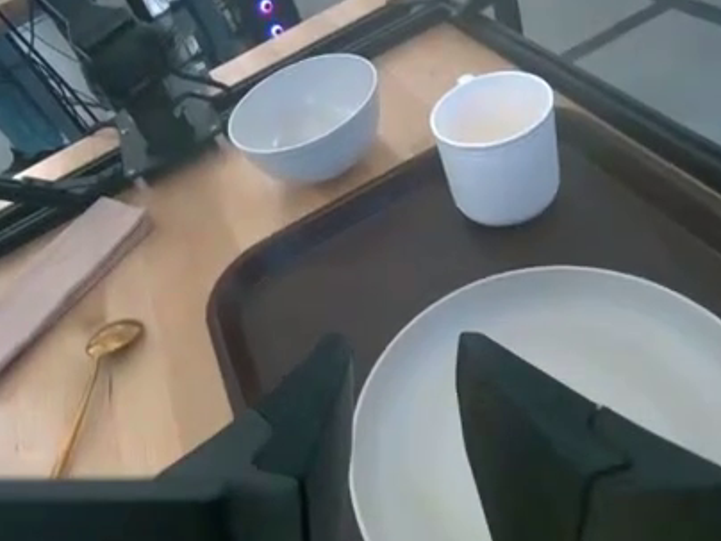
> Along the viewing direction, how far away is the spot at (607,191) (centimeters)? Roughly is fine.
45cm, roughly.
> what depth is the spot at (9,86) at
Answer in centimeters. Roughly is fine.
That's 195cm.
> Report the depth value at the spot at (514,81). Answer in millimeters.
Roughly 432mm from the viewpoint.
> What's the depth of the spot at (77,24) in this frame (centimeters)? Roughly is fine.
The camera is 60cm from the spot at (77,24).
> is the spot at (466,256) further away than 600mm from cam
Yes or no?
no
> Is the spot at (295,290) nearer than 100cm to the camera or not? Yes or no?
yes
